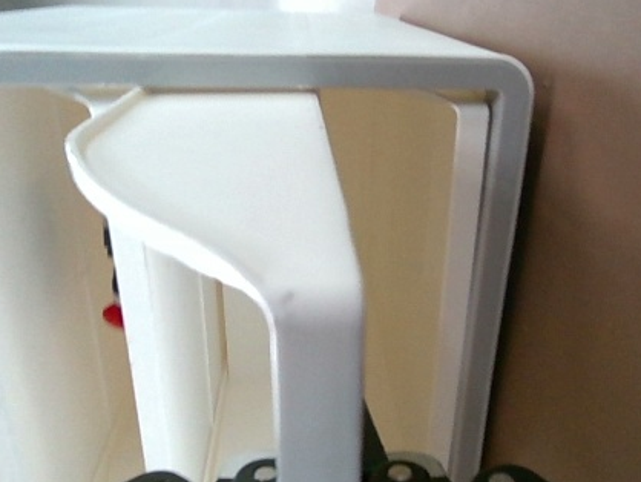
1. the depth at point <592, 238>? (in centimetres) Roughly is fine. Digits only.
18
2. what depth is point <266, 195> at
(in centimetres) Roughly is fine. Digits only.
12
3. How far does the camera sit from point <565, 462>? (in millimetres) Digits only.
202
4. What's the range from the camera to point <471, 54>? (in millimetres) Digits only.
212
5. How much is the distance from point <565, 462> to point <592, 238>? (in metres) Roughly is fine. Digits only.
0.08
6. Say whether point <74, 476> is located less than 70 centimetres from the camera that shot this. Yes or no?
Yes
